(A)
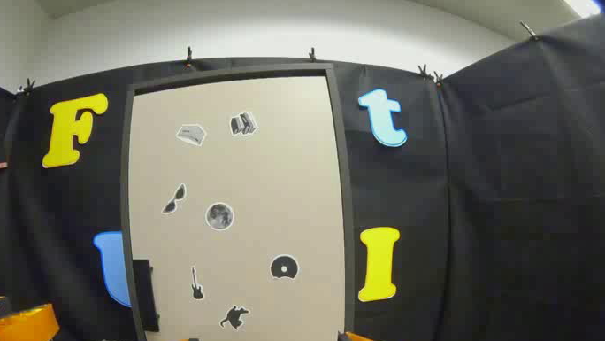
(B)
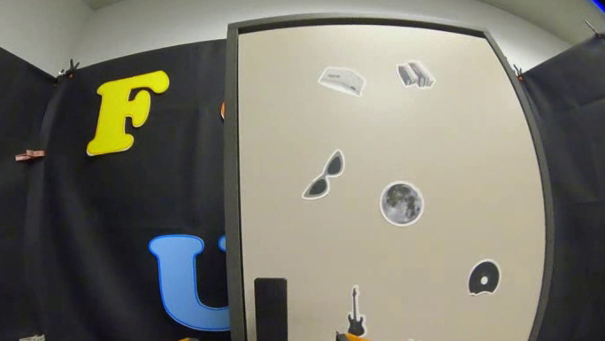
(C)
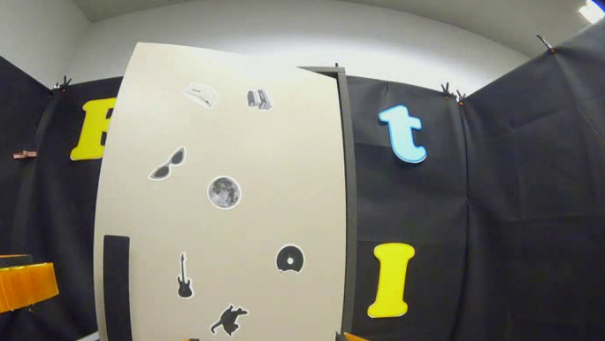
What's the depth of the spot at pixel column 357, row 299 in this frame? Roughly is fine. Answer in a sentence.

The camera depth at the spot at pixel column 357, row 299 is 90 cm.

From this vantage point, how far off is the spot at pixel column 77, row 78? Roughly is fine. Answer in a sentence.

Relative to the camera, the spot at pixel column 77, row 78 sits at a depth of 104 cm.

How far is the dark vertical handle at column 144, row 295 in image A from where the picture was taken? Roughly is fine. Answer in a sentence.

The dark vertical handle at column 144, row 295 in image A appears at a camera distance of 37 cm.

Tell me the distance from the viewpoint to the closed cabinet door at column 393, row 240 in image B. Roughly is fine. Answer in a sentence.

Seen from the camera, the closed cabinet door at column 393, row 240 in image B lies at a depth of 26 cm.

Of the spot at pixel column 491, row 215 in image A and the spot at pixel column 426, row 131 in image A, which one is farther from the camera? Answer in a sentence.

Of the pair the spot at pixel column 426, row 131 in image A and the spot at pixel column 491, row 215 in image A, the one farther out is the spot at pixel column 426, row 131 in image A.

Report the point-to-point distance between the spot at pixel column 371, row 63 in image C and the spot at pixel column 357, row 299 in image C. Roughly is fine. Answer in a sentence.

The segment joining the spot at pixel column 371, row 63 in image C and the spot at pixel column 357, row 299 in image C has a length of 117 cm.

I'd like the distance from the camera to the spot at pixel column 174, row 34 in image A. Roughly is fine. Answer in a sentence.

The estimated depth of the spot at pixel column 174, row 34 in image A from the camera is 112 cm.

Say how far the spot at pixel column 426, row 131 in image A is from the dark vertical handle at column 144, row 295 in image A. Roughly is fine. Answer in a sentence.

The Euclidean distance from the spot at pixel column 426, row 131 in image A to the dark vertical handle at column 144, row 295 in image A measures 118 cm.

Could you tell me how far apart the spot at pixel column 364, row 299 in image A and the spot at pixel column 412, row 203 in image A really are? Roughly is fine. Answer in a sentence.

The straight-line distance between the spot at pixel column 364, row 299 in image A and the spot at pixel column 412, row 203 in image A is 47 cm.

